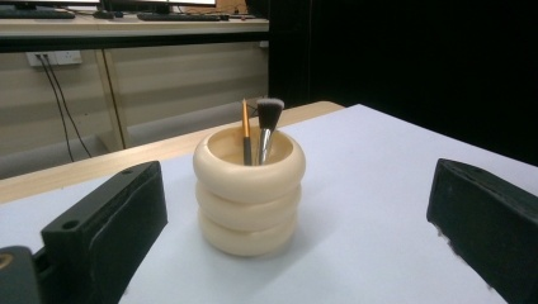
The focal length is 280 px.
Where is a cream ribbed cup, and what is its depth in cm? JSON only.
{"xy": [248, 194], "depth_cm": 21.8}
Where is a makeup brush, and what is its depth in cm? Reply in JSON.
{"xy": [269, 104], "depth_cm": 26.7}
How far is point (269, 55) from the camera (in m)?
1.377
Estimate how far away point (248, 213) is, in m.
0.229
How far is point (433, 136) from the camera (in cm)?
52.7
